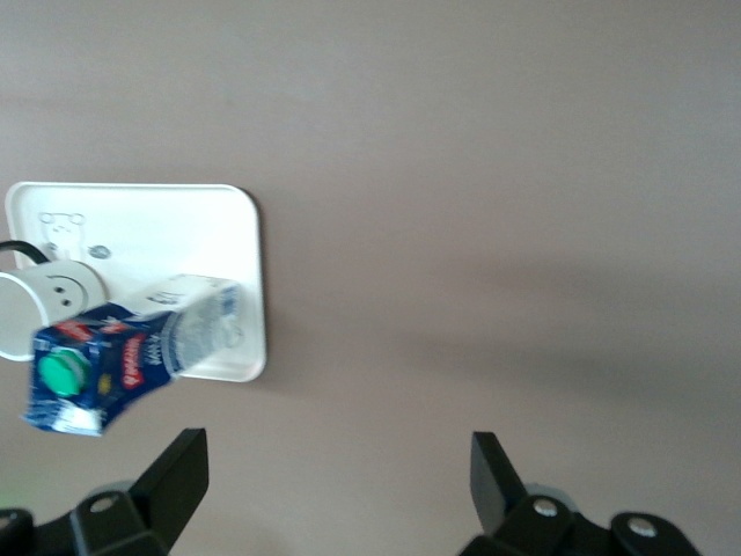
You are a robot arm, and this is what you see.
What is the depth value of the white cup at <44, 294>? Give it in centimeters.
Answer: 45.0 cm.
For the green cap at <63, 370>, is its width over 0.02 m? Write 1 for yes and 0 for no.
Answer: 1
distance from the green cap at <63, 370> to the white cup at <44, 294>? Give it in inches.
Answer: 7.5 in.
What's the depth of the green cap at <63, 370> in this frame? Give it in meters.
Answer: 0.309 m.
